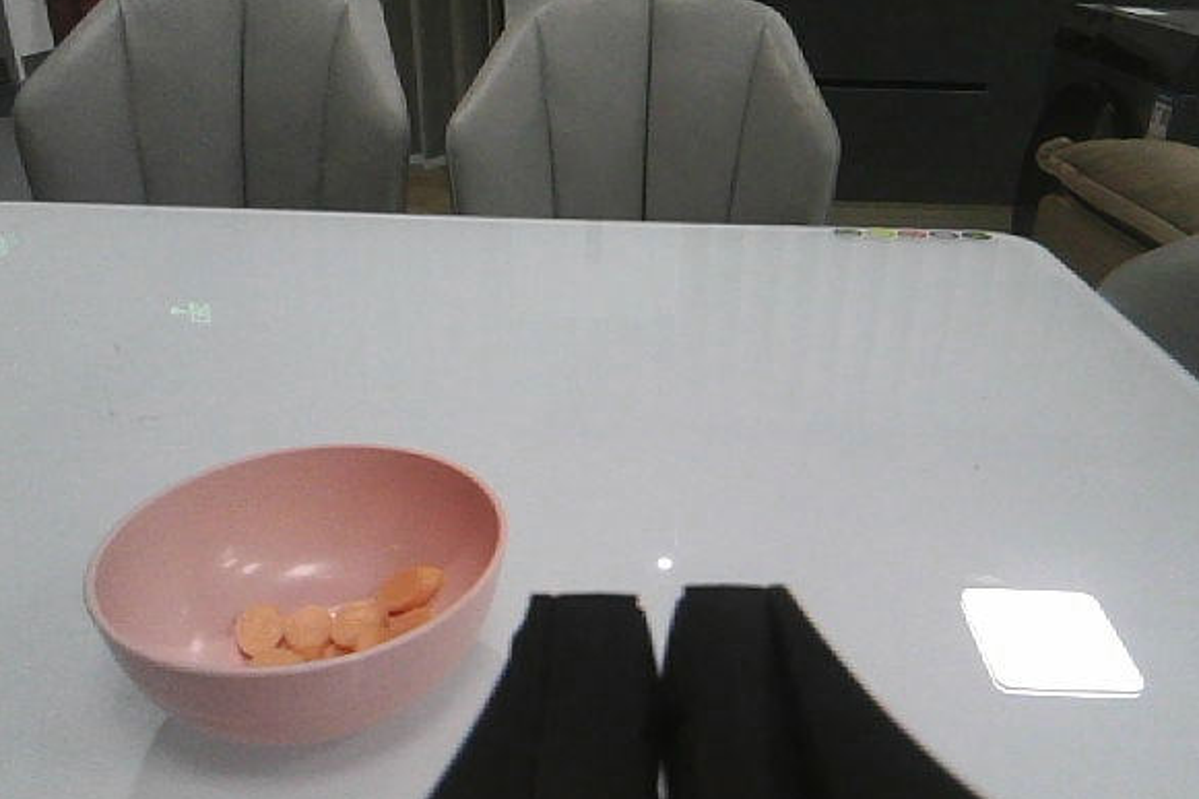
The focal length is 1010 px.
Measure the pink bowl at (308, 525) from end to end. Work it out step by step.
True span ≈ 12.3 cm
Endpoints: (85, 594), (490, 594)
Span in the image = 490 − 85 = 405 px
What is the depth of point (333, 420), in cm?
55.4
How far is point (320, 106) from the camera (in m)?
1.310
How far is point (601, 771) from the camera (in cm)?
8.4
